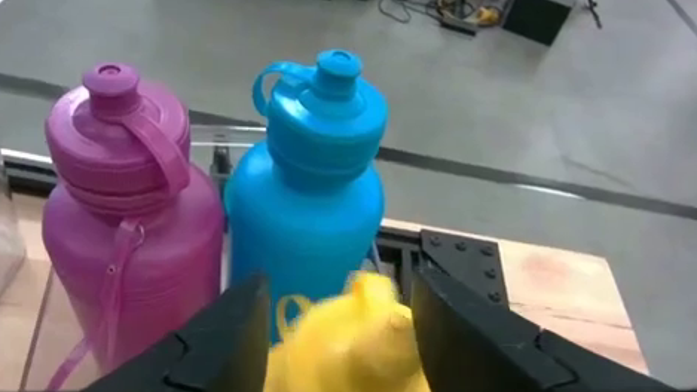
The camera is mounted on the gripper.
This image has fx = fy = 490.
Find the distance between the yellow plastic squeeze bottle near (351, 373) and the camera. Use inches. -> 4 inches or so.
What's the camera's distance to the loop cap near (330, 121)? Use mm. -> Approximately 180 millimeters.
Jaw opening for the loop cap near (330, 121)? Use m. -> I'd put it at 0.05 meters.
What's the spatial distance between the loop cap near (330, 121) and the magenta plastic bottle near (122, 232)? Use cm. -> Around 9 centimeters, point to point.
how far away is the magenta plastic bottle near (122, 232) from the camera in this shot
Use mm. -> Looks like 175 millimeters.
